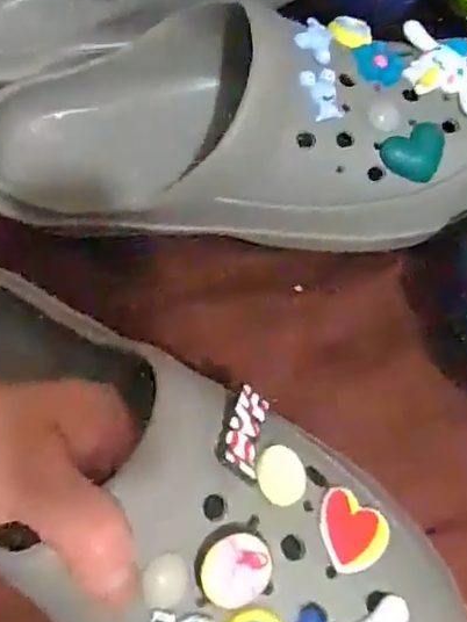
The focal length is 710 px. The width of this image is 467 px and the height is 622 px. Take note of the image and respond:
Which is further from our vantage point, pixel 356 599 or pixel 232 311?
pixel 232 311

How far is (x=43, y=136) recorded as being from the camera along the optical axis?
1.242 ft

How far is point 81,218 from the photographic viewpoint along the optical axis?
0.336 metres

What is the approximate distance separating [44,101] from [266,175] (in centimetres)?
13.5

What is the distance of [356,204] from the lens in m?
0.337

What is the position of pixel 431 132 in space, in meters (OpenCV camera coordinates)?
(0.096, -0.086, 0.336)

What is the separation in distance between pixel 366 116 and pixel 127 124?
13.5 centimetres

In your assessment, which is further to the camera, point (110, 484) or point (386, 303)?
point (386, 303)

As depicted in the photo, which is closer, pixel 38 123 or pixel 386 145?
pixel 386 145

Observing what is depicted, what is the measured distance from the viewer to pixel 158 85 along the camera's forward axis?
0.369m

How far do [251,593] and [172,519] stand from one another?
3.8cm

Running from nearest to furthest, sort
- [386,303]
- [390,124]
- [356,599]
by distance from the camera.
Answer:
[356,599], [390,124], [386,303]

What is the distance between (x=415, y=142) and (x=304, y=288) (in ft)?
0.303

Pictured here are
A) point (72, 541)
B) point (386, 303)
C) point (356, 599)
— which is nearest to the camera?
point (72, 541)

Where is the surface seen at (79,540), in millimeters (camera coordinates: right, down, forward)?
(-46, 67, 228)

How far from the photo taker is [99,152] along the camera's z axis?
0.389 meters

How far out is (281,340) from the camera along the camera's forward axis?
0.370 meters

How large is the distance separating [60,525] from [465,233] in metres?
0.234

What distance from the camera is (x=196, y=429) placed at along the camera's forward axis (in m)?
0.255

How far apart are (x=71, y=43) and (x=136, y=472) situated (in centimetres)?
23.5

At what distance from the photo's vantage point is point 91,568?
0.750 ft

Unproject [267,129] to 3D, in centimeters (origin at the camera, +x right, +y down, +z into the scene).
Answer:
(1.6, -8.2, 31.1)

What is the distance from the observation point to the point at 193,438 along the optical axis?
254 millimetres
